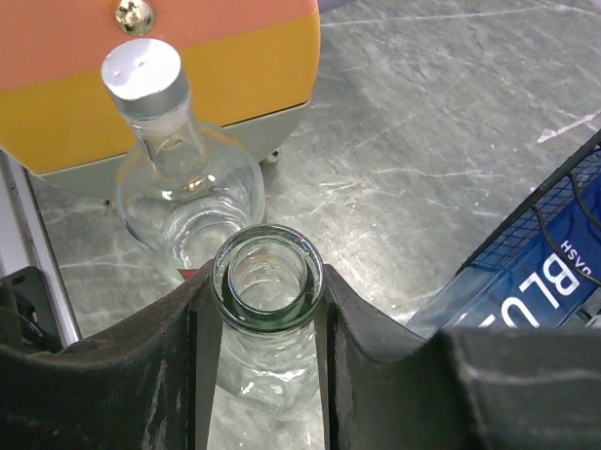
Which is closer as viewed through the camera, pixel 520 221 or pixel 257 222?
pixel 257 222

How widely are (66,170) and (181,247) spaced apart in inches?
5.19

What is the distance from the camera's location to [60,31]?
217 millimetres

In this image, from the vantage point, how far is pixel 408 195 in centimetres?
41.7

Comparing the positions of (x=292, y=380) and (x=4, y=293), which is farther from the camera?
(x=292, y=380)

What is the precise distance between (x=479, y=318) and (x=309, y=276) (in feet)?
0.660

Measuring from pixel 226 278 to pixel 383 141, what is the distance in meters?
0.351

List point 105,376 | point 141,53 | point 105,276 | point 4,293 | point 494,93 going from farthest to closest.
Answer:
point 494,93
point 105,276
point 4,293
point 141,53
point 105,376

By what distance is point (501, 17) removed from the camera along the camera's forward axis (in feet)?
1.750

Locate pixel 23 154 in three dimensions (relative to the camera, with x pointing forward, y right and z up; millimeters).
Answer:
(280, -188, 48)

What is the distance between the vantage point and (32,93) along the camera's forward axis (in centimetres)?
24.2

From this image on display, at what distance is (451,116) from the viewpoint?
18.15 inches

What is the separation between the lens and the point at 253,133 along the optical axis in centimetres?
34.6

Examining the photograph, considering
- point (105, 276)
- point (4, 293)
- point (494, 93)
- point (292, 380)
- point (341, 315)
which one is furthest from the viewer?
point (494, 93)

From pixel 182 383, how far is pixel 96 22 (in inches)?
8.23

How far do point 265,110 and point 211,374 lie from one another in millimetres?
245

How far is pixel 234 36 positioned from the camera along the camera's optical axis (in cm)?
26.0

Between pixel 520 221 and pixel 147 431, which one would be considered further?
pixel 520 221

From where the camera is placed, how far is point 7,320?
235mm

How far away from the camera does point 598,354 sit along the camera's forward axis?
1.31 inches

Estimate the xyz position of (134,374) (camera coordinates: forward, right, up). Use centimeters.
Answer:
(6.3, -2.5, -2.3)

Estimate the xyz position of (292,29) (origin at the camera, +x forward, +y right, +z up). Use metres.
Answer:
(0.274, -0.006, 0.128)

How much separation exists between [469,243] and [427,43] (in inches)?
10.25
